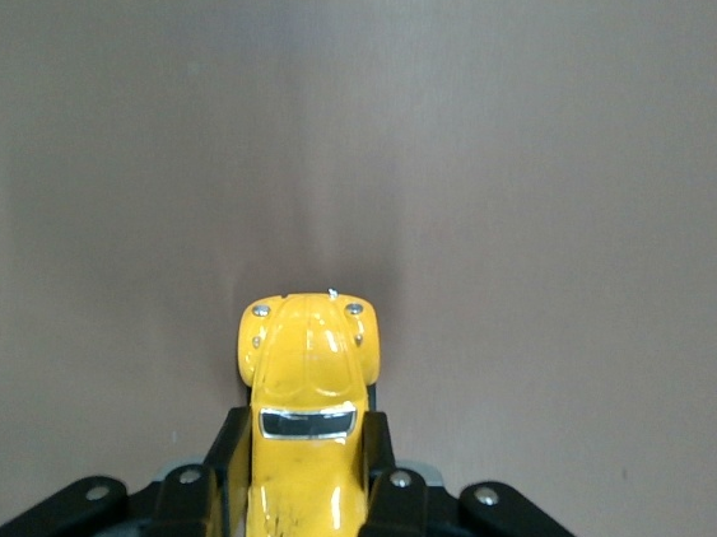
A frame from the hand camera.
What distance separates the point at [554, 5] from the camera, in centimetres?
17.8 cm
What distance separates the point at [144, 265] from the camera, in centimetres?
17.1 cm
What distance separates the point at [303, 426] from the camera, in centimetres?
14.7 cm
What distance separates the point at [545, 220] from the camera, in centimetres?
18.1 cm
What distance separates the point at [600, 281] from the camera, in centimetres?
18.3 cm
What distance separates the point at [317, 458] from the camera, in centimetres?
14.6 cm
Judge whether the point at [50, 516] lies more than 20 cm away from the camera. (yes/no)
No
